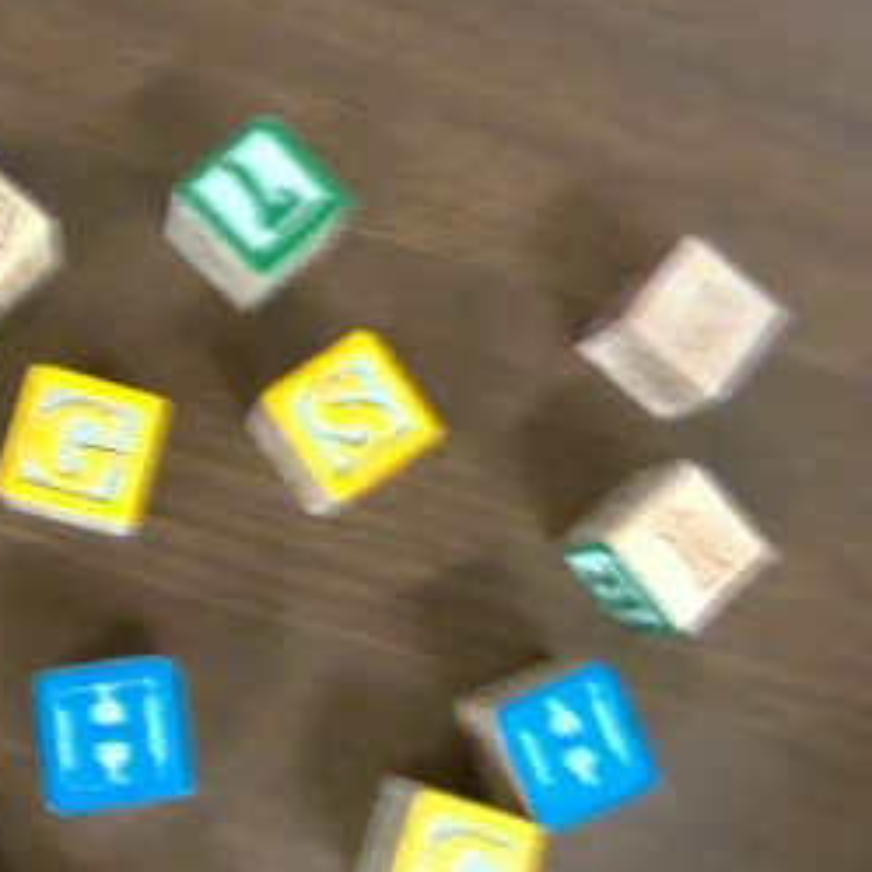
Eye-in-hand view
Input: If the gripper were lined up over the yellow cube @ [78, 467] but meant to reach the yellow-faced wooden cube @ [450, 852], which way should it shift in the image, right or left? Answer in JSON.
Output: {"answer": "right"}
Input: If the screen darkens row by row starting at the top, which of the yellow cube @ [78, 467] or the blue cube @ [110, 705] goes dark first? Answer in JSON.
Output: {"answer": "the yellow cube"}
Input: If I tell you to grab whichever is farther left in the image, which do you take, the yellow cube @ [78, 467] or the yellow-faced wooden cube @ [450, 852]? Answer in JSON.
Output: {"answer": "the yellow cube"}
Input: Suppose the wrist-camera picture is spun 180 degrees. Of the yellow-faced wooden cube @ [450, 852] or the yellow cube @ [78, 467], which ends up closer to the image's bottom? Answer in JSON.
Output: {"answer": "the yellow cube"}
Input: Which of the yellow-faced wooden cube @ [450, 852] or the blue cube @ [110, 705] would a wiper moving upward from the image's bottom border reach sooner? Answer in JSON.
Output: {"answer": "the yellow-faced wooden cube"}
